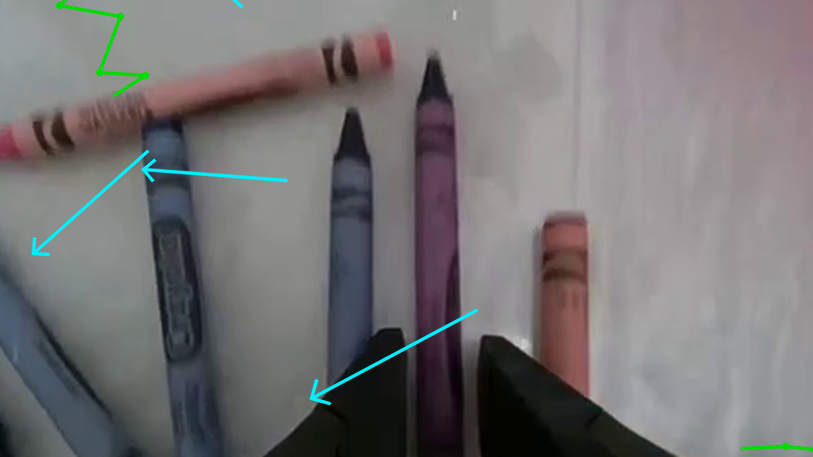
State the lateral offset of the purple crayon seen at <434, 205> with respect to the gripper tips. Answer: Looks like 1 millimetre left.
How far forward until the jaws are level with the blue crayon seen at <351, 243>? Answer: About 8 millimetres along the axis.
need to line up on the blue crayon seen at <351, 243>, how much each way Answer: Correction is 17 millimetres left and 20 millimetres up.
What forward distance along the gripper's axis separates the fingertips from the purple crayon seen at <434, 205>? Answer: Approx. 11 millimetres.
